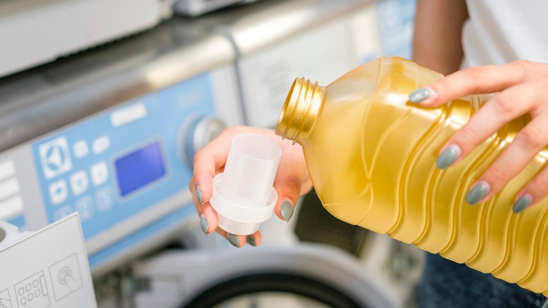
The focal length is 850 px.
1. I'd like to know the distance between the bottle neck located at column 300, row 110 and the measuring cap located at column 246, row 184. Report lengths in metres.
My estimate is 0.069 metres.
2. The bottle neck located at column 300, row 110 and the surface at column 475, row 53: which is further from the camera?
I think the surface at column 475, row 53.
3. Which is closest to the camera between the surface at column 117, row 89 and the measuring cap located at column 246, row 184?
The measuring cap located at column 246, row 184 is closer.
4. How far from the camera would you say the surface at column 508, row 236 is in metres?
About 0.575 metres.
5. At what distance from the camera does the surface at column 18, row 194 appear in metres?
I'd estimate 0.716 metres.
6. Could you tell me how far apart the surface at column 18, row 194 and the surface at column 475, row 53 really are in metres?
Straight line: 0.402 metres.
